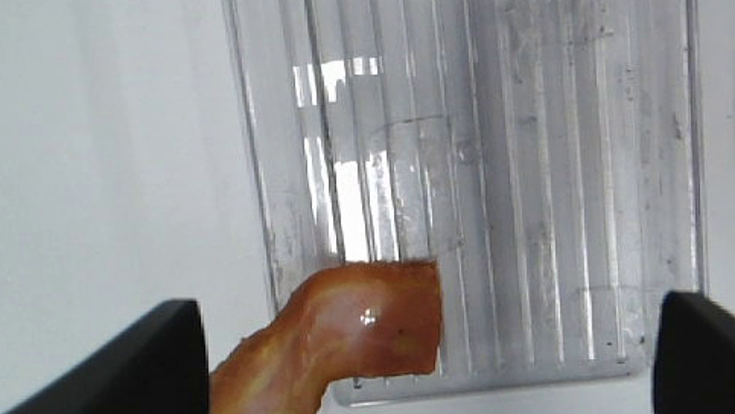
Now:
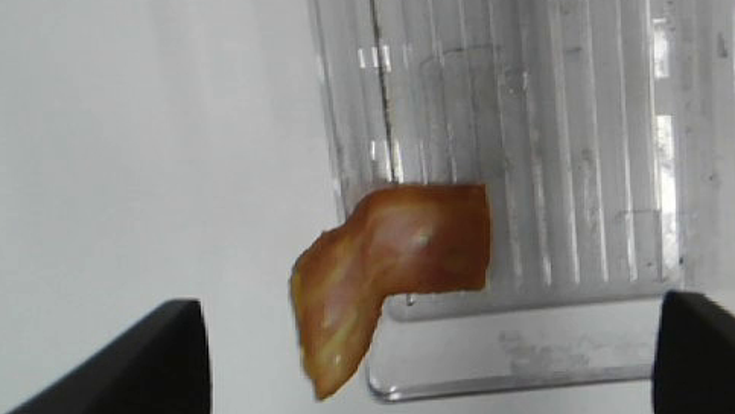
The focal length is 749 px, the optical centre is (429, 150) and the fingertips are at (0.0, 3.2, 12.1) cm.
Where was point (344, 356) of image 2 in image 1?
out of view
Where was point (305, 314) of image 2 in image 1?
out of view
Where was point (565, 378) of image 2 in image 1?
out of view
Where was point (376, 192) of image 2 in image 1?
[320, 272]
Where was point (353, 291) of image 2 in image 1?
[281, 395]
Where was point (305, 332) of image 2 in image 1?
out of view
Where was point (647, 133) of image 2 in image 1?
[605, 206]
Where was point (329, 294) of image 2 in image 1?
[247, 408]
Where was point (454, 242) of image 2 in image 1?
[403, 323]
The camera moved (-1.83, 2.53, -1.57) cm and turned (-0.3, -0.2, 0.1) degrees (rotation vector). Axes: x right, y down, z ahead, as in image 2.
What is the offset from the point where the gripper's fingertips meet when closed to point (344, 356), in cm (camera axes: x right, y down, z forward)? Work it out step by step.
Match in image 1: out of view, so can't triangulate
Estimated depth ~ 22.0 cm
Right of the camera = (x - centre x) * depth / focal length = (344 - 429) * 22.0 / 749 = -2.5 cm
Down from the camera = (y - centre y) * depth / focal length = (356 - 150) * 22.0 / 749 = 6.1 cm
From the fingertips = (right, down, depth) - fingertips = (-2.5, 6.1, 22.0) - (0.0, 3.2, 12.1) = (-2.5, 2.9, 9.9) cm
Between the fingers? no
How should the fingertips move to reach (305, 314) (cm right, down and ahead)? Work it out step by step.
Match in image 1: out of view, so can't triangulate
Estimated depth ~ 20.4 cm
Right of the camera = (x - centre x) * depth / focal length = (305 - 429) * 20.4 / 749 = -3.4 cm
Down from the camera = (y - centre y) * depth / focal length = (314 - 150) * 20.4 / 749 = 4.5 cm
From the fingertips = (right, down, depth) - fingertips = (-3.4, 4.5, 20.4) - (0.0, 3.2, 12.1) = (-3.4, 1.3, 8.3) cm
Between the fingers? no
